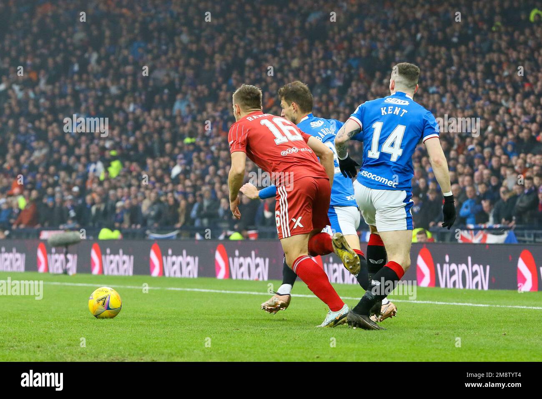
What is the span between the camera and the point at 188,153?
24.3 metres

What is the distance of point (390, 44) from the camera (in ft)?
75.8

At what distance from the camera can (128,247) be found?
67.3ft

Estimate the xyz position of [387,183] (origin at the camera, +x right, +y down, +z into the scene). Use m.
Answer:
(1.03, -0.14, 7.20)

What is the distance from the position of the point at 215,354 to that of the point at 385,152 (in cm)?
257

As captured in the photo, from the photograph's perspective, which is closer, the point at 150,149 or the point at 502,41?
the point at 502,41

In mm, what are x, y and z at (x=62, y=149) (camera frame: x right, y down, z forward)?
(-7079, -1704, 27766)

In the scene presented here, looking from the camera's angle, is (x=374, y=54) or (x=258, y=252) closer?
(x=258, y=252)

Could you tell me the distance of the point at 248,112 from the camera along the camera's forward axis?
7637 mm

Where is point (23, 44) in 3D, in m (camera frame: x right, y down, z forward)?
(-9.82, -6.16, 32.47)

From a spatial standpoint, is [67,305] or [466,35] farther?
[466,35]

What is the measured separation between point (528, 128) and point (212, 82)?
41.5 ft

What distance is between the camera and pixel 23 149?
29.1 metres

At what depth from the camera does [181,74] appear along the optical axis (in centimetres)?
2805

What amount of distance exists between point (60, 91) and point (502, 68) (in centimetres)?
1708

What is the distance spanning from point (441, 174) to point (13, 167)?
78.7 feet

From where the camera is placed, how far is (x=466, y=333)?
7.01 m

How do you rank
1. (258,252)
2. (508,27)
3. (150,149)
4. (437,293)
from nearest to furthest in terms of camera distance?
(437,293), (258,252), (508,27), (150,149)

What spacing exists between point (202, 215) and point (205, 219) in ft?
0.62

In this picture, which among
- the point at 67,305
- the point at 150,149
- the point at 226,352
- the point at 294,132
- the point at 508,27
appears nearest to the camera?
the point at 226,352

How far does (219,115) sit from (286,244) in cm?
1834

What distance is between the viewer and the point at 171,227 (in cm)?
2066
